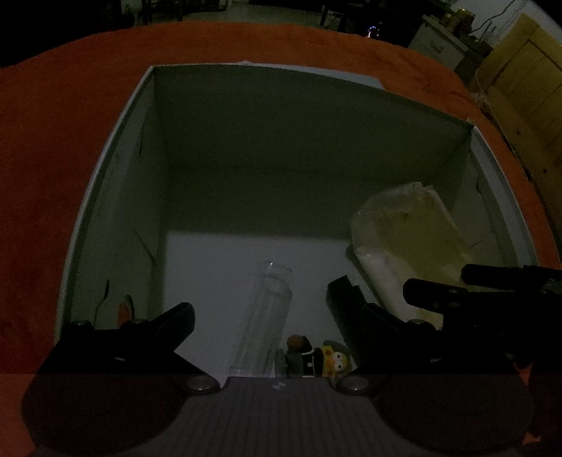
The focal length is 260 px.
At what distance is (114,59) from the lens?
401 millimetres

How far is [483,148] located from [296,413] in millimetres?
307

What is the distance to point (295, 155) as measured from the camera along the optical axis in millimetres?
280

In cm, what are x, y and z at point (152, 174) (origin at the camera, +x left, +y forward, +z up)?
(11.6, 21.9, 6.5)

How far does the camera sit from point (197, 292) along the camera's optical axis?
0.769 ft

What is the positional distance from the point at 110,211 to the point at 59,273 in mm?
163

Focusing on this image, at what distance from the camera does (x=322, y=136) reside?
10.03 inches

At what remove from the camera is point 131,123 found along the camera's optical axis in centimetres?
15.1

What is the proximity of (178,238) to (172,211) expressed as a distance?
0.034 m

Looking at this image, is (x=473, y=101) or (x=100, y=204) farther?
(x=473, y=101)

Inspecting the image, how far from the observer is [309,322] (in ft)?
0.780

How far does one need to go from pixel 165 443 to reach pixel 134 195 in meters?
0.182

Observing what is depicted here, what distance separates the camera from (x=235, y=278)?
0.245 metres

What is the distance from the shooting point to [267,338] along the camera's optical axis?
0.227 m

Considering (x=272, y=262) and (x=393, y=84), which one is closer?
(x=272, y=262)

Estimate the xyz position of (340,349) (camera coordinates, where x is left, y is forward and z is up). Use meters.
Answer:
(-0.057, 0.223, -0.095)

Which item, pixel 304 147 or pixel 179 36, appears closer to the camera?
pixel 304 147

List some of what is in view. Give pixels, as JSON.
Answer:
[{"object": "wooden cupboard", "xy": [527, 88]}]
